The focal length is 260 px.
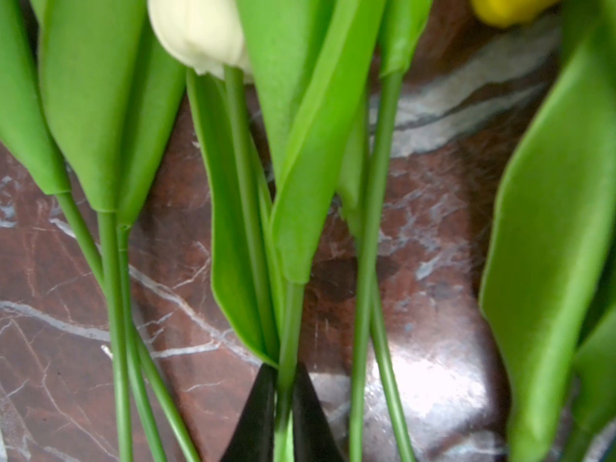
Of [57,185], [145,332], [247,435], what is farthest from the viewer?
[145,332]

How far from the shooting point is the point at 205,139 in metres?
0.072

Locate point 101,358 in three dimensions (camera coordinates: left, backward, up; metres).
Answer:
(0.102, -0.118, -0.059)

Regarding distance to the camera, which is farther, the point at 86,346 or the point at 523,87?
the point at 86,346

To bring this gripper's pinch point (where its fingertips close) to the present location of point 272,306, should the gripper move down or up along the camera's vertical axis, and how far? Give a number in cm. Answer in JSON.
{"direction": "up", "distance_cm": 2.9}

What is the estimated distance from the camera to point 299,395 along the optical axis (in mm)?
75

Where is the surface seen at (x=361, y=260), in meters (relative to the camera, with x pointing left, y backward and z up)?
(-0.015, -0.074, -0.008)

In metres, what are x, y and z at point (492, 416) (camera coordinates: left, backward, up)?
(-0.060, -0.092, -0.057)

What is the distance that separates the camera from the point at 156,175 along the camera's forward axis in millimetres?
92

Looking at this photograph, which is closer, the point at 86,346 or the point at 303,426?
the point at 303,426

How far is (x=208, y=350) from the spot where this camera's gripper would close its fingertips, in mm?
35

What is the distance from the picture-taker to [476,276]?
8.3 cm

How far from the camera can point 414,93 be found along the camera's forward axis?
2.91 inches

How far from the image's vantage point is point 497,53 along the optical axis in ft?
0.227

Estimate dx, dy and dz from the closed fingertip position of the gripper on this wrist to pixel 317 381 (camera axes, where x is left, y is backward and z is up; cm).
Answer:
(-1.3, -0.6, -0.3)

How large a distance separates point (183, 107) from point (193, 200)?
30 millimetres

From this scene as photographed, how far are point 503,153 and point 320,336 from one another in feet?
0.249

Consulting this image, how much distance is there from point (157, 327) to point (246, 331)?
6.0 cm

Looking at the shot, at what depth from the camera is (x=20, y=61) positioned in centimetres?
7.5

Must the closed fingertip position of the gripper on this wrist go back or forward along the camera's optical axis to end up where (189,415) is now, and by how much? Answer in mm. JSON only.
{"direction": "forward", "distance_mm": 23}

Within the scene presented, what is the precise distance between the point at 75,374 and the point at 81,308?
0.040m

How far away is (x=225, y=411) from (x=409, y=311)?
89 millimetres

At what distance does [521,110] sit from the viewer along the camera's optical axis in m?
0.071

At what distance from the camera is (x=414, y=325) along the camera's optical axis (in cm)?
8.9

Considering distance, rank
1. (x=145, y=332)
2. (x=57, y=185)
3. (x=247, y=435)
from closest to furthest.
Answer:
1. (x=247, y=435)
2. (x=57, y=185)
3. (x=145, y=332)

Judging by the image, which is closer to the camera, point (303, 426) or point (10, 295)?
point (303, 426)

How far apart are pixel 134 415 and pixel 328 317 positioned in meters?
0.115
